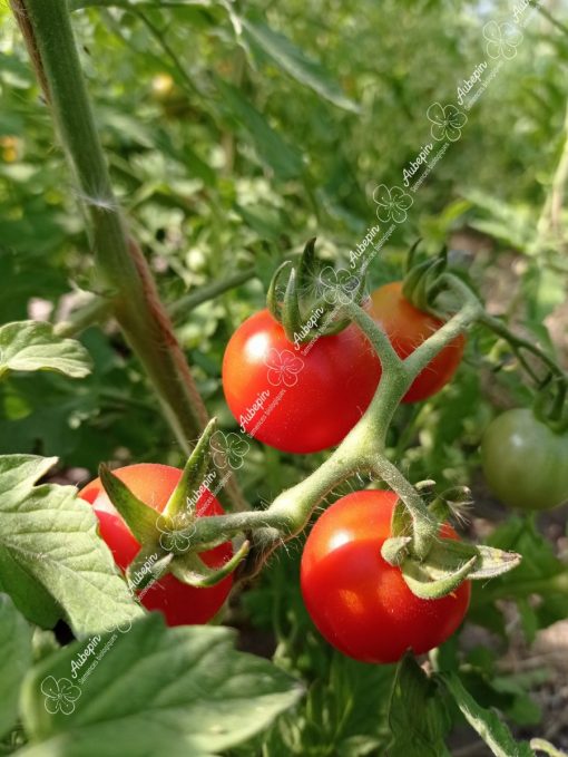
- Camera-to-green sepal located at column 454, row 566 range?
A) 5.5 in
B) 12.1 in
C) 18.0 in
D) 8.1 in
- D)
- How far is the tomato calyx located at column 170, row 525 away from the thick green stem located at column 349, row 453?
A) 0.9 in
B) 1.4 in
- B)
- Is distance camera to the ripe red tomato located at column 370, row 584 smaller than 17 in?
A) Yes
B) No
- A)
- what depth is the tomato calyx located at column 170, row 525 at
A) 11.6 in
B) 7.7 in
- B)
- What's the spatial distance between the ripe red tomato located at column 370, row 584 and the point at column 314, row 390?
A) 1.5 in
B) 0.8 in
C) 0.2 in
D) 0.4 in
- A)
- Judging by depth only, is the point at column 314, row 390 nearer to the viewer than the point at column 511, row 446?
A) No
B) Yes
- B)
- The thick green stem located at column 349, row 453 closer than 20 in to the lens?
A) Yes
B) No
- A)
